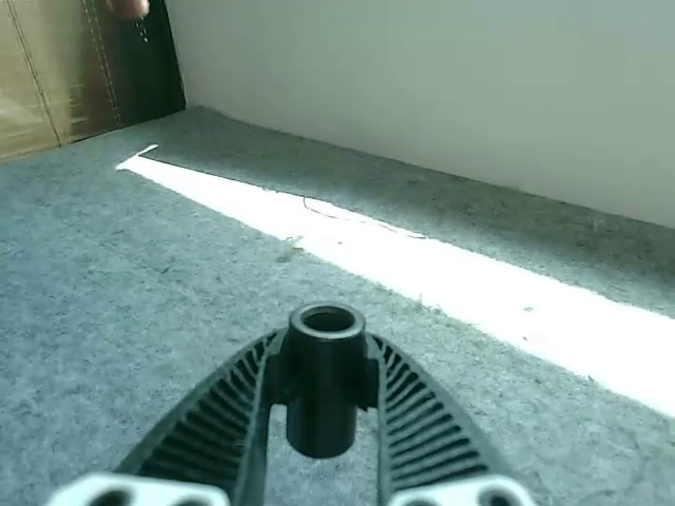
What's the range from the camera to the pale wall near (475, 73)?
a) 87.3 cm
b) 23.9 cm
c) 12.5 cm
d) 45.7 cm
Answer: d
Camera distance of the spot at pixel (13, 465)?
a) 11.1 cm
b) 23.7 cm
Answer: b
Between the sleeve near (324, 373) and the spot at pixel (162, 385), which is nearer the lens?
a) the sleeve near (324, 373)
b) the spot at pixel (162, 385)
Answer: a
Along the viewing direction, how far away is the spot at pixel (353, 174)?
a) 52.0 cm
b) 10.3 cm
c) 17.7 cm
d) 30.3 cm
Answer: a
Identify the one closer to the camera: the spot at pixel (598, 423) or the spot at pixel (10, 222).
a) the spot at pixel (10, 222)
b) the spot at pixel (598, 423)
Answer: b
